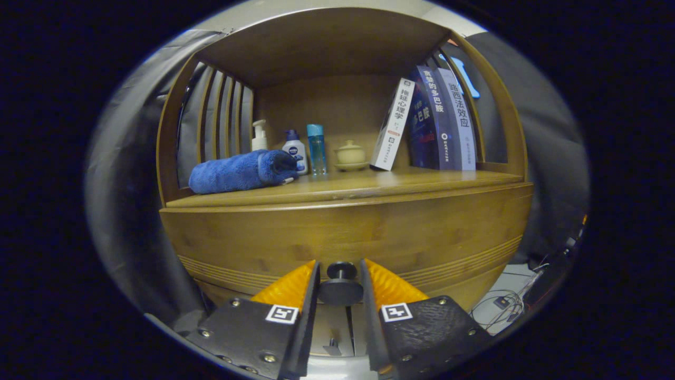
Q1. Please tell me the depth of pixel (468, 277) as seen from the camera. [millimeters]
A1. 143mm.

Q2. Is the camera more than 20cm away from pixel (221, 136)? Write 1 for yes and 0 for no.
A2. 1

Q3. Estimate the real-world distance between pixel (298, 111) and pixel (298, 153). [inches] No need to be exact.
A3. 7in.

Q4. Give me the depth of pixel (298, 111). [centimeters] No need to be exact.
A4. 46cm.

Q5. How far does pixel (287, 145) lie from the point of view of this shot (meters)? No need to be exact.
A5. 0.41m.

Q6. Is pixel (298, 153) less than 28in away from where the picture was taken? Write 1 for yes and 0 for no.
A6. 1

